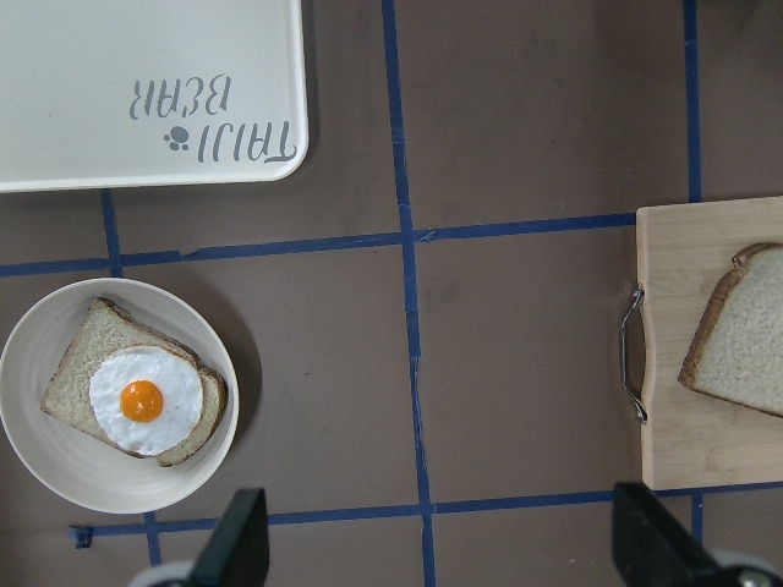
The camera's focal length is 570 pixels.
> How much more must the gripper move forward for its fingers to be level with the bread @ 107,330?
29.9 centimetres
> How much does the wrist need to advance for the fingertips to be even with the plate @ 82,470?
30.9 centimetres
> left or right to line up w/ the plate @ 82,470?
left
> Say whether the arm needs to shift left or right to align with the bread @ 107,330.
left
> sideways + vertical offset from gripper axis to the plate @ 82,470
27.8 centimetres left; 12.8 centimetres down
